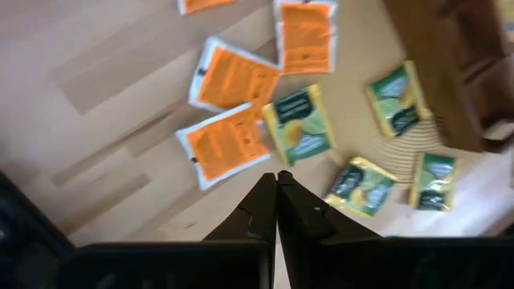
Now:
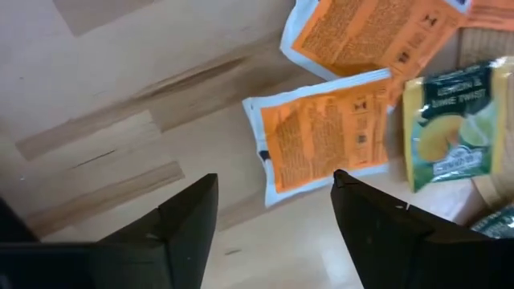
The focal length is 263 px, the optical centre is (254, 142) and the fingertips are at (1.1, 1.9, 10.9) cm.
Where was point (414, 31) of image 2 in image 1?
[257, 82]
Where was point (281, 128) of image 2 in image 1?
[200, 143]
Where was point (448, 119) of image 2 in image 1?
[293, 122]
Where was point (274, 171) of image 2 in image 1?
[202, 168]
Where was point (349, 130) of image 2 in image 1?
[238, 137]
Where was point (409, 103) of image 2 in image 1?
[269, 117]
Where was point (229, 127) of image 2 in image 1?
[171, 148]
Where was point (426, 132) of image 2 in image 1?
[283, 131]
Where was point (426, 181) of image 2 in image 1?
[295, 159]
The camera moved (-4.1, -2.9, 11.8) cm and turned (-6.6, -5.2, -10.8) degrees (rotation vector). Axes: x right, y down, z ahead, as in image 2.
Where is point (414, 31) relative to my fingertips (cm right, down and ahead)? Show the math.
In image 1: (257, 82)
Lens distortion: small
Corrected for the turn = (257, 82) rotated by (6.6, 5.2, 10.8) degrees = (296, 53)
Shift in x = 296 - 414 = -118 px
Pixels from centre = 296 - 254 = 42 px
Depth = (focal length × move right - pixels from centre × move ahead) / shift = (263 × (-4.1) - 42 × 11.8) / (-118) = (-1078.3 - 495.6) / (-118) = -1573.9 / (-118) = 13.3 cm
Right of the camera ≈ 8.2 cm
Down from the camera ≈ -5.7 cm
Offset = (right, down, depth) - fingertips = (8.2, -5.7, 13.3) - (1.1, 1.9, 10.9) = (7.1, -7.6, 2.4) cm
Between the fingers? no
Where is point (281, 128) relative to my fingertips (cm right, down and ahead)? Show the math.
In image 1: (200, 143)
Lens distortion: small
Corrected for the turn = (200, 143) rotated by (6.6, 5.2, 10.8) degrees = (228, 105)
Shift in x = 228 - 281 = -53 px
Pixels from centre = 228 - 254 = -26 px
Depth = (focal length × move right - pixels from centre × move ahead) / shift = (263 × (-4.1) - (-26) × 11.8) / (-53) = (-1078.3 - (-306.8)) / (-53) = -771.5 / (-53) = 14.6 cm
Right of the camera = (x - centre x) × depth / focal length = (281 - 254) × 14.6 / 263 = 1.5 cm
Down from the camera = (y - centre y) × depth / focal length = (128 - 142) × 14.6 / 263 = -0.8 cm
Offset = (right, down, depth) - fingertips = (1.5, -0.8, 14.6) - (1.1, 1.9, 10.9) = (0.4, -2.7, 3.7) cm
Between the fingers? no
